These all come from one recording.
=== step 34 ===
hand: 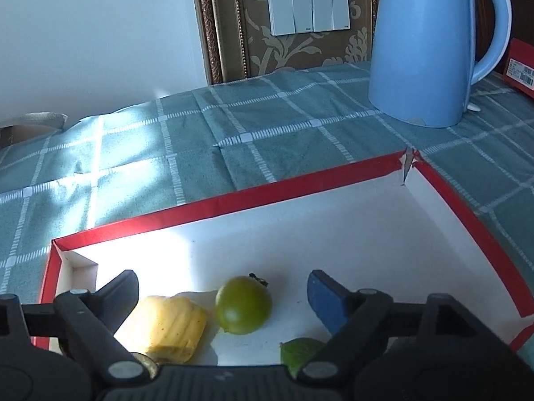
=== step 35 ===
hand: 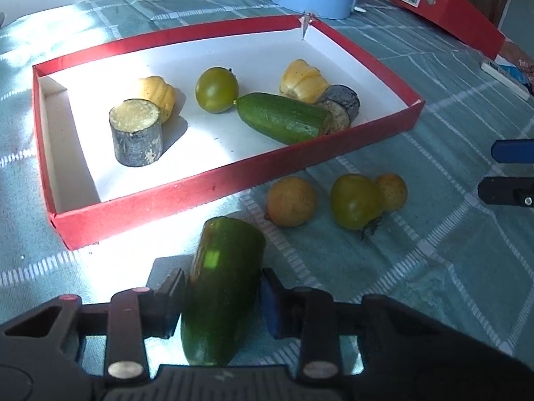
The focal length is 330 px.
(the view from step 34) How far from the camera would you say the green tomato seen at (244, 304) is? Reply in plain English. The green tomato seen at (244, 304) sits 18.2 centimeters from the camera.
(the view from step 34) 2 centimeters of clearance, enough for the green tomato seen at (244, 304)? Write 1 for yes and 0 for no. 0
